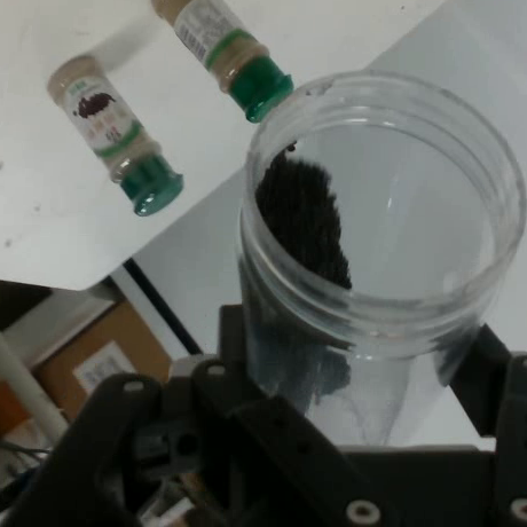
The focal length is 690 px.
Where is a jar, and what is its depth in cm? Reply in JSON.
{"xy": [79, 87], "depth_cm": 43.0}
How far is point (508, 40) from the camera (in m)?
0.965
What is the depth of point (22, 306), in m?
1.454
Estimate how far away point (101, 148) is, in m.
0.426
